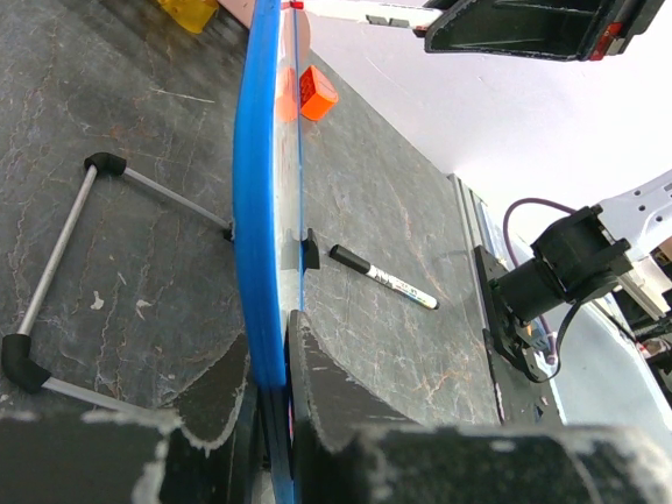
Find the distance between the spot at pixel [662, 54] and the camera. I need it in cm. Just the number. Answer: 76.4
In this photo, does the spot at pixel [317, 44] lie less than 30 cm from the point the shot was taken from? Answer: No
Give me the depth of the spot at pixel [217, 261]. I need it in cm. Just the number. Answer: 31.9
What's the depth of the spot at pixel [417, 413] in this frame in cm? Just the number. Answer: 38.2
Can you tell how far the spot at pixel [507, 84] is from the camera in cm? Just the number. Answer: 79.8
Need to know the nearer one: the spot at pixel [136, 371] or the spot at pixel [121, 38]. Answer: spot at pixel [136, 371]
